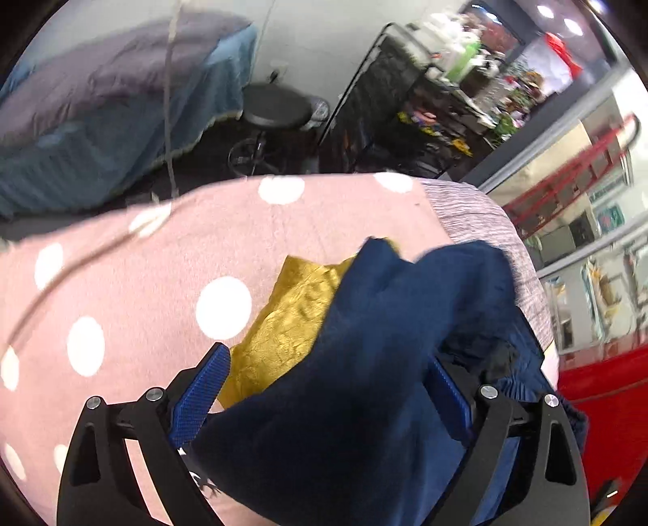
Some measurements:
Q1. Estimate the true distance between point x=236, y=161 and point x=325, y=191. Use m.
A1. 0.924

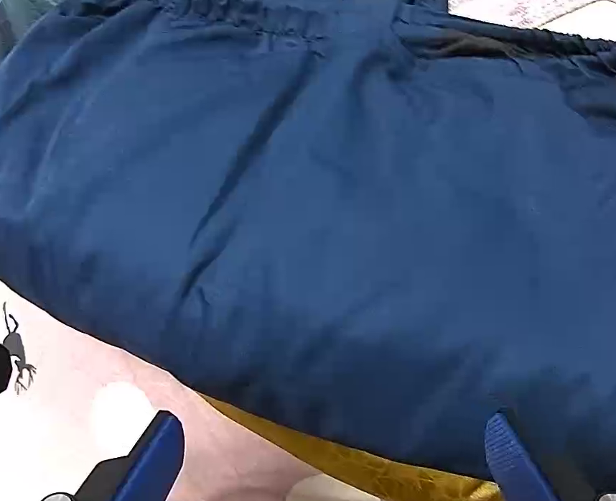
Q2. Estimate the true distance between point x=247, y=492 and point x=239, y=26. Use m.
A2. 0.365

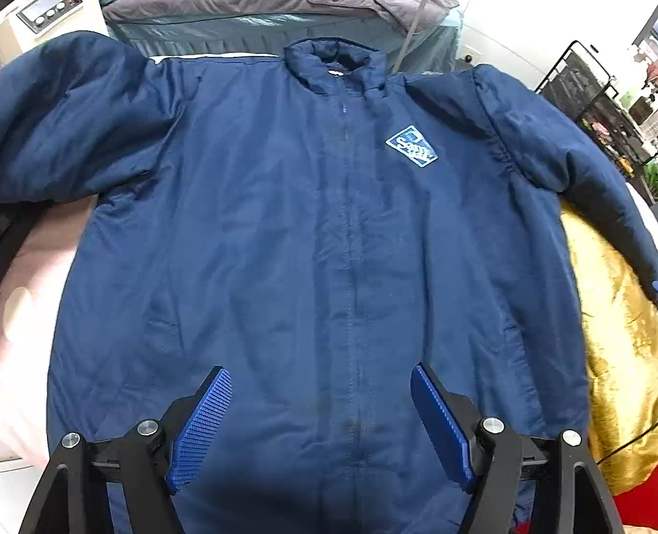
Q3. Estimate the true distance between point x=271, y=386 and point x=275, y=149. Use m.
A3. 0.248

